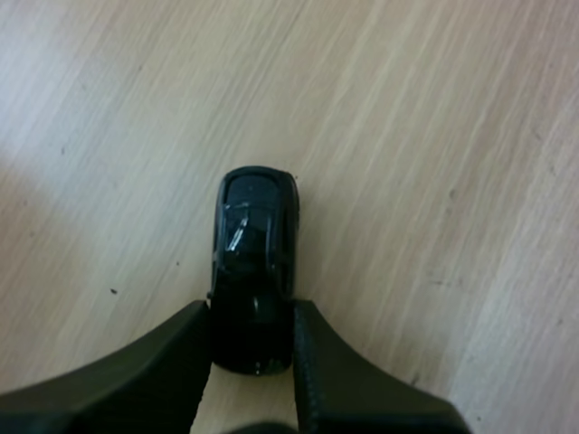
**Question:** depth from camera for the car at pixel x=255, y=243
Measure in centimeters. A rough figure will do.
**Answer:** 11cm

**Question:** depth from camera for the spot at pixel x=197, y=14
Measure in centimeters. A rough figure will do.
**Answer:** 15cm

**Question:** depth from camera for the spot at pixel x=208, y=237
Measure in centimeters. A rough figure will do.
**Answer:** 13cm

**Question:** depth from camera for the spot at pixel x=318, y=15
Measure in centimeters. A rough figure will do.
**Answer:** 14cm

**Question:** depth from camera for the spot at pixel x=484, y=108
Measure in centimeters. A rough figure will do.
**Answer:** 13cm

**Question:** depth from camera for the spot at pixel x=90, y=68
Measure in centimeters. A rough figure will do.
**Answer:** 15cm

